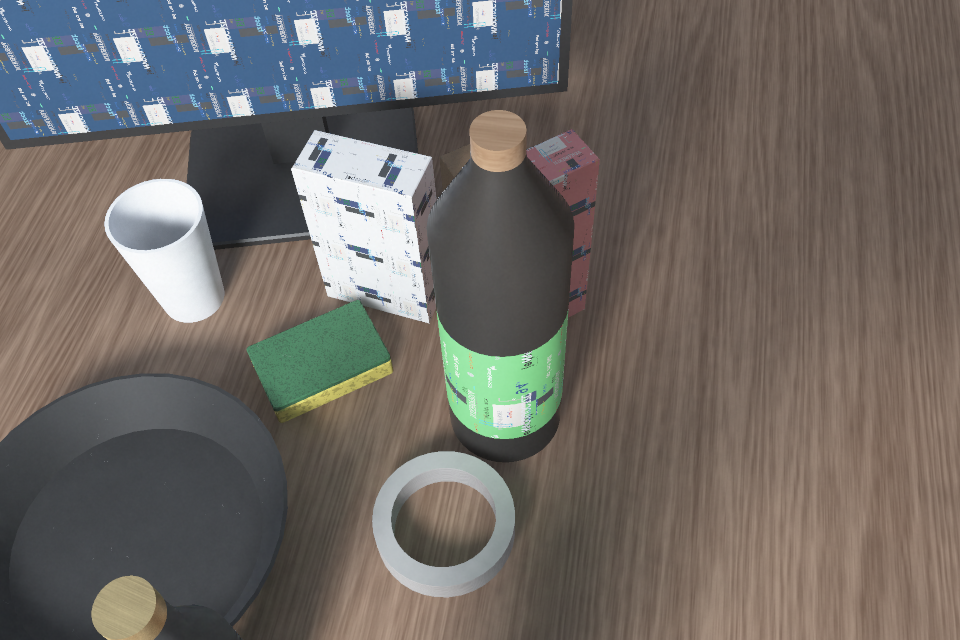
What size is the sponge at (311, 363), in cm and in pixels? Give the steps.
True size ≈ 9.9 cm
Opposite edges: (263, 385), (377, 334)
Size in the image = √((377 - 263)² + (385 - 334)²) = 125 px
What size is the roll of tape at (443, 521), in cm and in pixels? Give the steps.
True size ≈ 10.6 cm
Opposite edges: (443, 451), (443, 596)
Size in the image = 596 - 451 = 145 px
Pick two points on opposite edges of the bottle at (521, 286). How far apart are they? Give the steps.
True size ≈ 8.2 cm
Opposite edges: (434, 286), (569, 286)
Size in the image = 569 - 434 = 135 px
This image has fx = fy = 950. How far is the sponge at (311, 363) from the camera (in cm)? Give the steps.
Depth = focal length × true size / size in the image = 950 × 9.9 / 125 = 75.2 cm
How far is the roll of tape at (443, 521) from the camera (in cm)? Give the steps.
Depth = focal length × true size / size in the image = 950 × 10.6 / 145 = 69.4 cm
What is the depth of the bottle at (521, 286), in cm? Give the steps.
Depth = focal length × true size / size in the image = 950 × 8.2 / 135 = 57.7 cm
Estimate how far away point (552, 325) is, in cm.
60.1
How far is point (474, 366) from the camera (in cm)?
62.5
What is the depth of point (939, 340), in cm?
78.3
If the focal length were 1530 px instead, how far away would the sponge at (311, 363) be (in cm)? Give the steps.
Depth = focal length × true size / size in the image = 1530 × 9.9 / 125 = 121.2 cm
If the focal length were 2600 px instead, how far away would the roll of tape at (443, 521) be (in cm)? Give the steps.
Depth = focal length × true size / size in the image = 2600 × 10.6 / 145 = 190.1 cm
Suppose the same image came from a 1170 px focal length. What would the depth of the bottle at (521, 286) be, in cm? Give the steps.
Depth = focal length × true size / size in the image = 1170 × 8.2 / 135 = 71.1 cm
